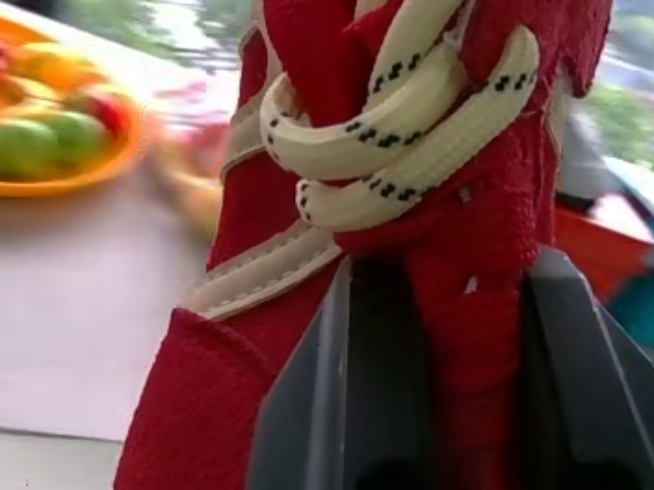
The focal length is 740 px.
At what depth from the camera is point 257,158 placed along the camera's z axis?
0.361 feet

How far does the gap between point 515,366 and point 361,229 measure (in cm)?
2.1

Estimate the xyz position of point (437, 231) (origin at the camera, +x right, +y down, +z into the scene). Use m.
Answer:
(0.011, -0.001, 0.075)

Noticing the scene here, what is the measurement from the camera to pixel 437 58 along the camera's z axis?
2.87 inches

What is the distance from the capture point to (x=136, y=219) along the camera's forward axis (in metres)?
0.42

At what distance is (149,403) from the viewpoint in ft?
0.34

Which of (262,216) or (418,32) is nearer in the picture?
(418,32)

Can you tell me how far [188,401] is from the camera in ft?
0.33

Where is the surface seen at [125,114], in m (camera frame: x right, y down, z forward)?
(-0.127, -0.083, 0.471)

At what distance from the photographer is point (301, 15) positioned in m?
0.09

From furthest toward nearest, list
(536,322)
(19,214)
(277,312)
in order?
1. (19,214)
2. (277,312)
3. (536,322)

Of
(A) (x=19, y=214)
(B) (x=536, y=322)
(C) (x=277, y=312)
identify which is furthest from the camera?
(A) (x=19, y=214)

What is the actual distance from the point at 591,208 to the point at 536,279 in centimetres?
49.3

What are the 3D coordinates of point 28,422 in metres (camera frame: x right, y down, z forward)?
(-0.117, 0.070, 0.298)

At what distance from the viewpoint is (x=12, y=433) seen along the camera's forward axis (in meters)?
0.29

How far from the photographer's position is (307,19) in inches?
3.33

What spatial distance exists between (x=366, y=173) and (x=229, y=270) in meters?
0.04

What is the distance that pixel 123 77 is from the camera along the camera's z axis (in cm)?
54.0

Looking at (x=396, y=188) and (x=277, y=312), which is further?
(x=277, y=312)

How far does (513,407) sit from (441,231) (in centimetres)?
1.9

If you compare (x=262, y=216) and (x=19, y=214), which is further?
(x=19, y=214)
